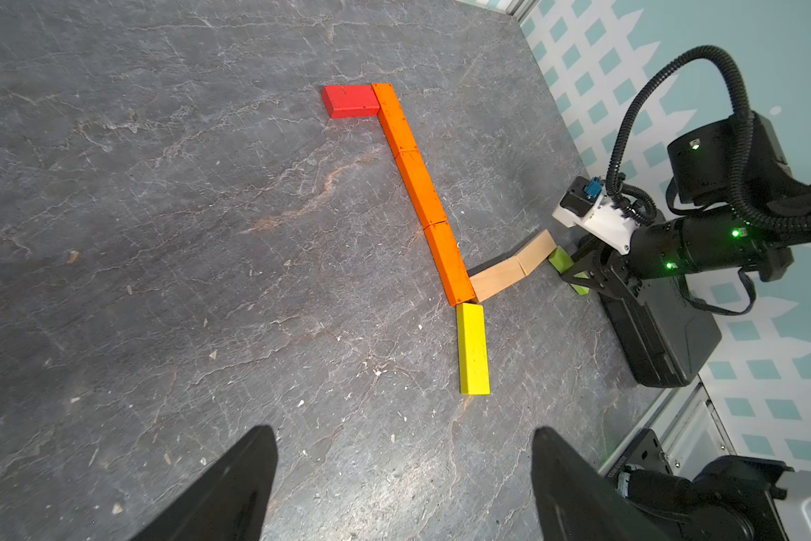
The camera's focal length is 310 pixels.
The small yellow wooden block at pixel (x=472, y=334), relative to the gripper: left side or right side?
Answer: right
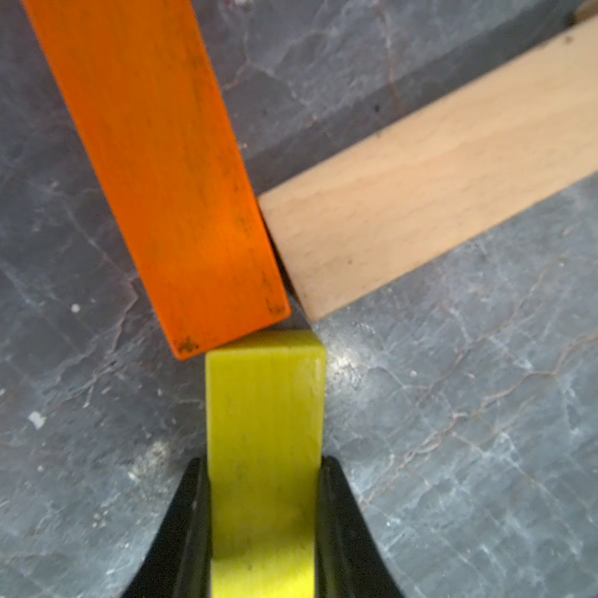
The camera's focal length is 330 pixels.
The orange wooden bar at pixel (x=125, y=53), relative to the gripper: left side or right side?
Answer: left
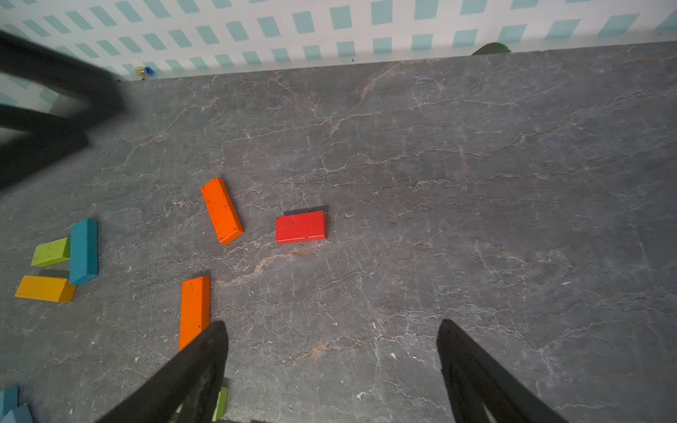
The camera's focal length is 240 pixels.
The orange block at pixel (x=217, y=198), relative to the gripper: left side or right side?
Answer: left
